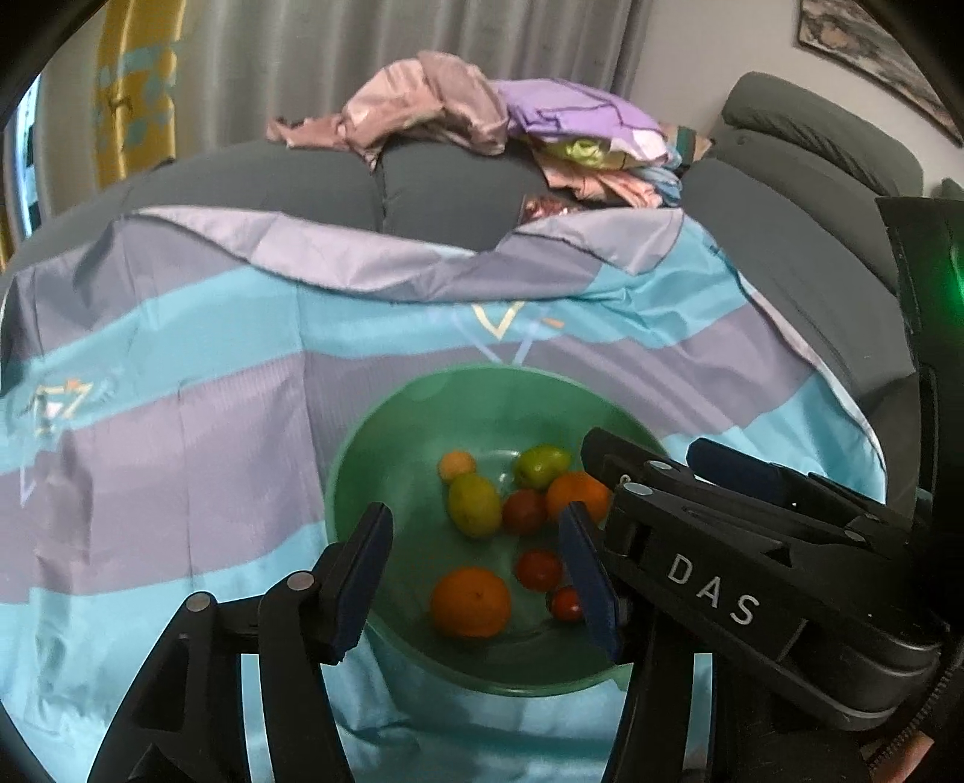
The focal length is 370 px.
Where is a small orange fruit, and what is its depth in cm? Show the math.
Location: (456, 465)
Edge pixels: (439, 473), (472, 457)
Size in the image = √((472 − 439)² + (473 − 457)²) = 37 px
Real size ≈ 2.7 cm
Depth = focal length × real size ÷ size in the image = 370 × 2.7 ÷ 37 = 27.0 cm
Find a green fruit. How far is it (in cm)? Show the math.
Location: (541, 465)
Edge pixels: (517, 483), (562, 448)
Size in the image = √((562 − 517)² + (483 − 448)²) = 57 px
Real size ≈ 4.1 cm
Depth = focal length × real size ÷ size in the image = 370 × 4.1 ÷ 57 = 26.6 cm
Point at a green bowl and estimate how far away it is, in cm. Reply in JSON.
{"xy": [356, 446], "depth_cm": 19.3}
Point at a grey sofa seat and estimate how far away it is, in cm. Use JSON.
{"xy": [272, 181], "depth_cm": 37.8}
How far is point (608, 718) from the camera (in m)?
0.16
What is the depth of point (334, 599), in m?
0.07
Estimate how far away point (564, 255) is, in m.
0.50
